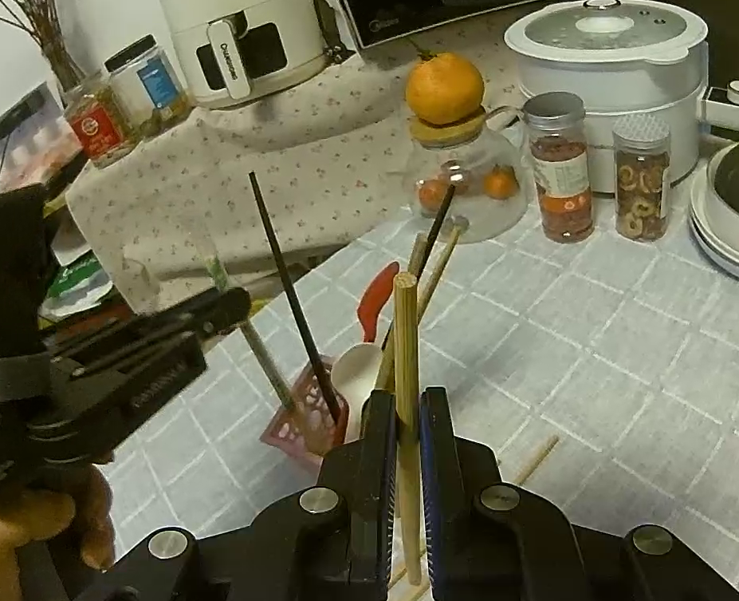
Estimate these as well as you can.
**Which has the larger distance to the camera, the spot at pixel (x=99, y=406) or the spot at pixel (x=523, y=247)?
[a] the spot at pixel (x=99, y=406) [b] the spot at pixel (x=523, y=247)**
[b]

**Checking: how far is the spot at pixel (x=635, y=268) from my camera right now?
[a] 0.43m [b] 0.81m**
[a]

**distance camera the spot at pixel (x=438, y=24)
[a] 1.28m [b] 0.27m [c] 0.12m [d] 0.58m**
[d]

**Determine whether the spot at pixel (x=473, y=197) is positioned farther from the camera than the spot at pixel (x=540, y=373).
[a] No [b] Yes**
[b]

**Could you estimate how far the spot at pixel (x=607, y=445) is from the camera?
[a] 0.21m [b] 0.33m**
[b]

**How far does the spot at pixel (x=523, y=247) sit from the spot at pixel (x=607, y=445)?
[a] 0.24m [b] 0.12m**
[a]

